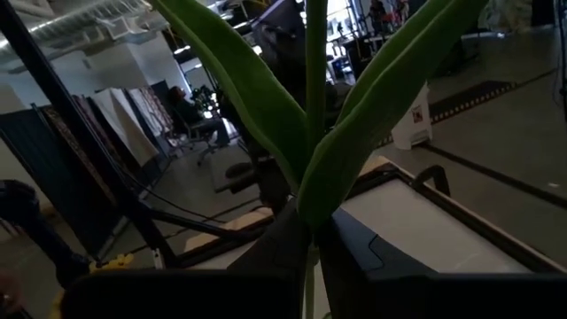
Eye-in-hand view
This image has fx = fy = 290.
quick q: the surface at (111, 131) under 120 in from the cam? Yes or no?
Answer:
no
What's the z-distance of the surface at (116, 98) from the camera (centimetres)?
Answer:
451.7 cm
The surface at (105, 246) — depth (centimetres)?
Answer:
333.7 cm
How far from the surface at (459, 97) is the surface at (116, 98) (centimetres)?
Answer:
487.4 cm
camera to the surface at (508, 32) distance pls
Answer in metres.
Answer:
4.601 m
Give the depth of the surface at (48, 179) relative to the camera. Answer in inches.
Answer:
116.0 in
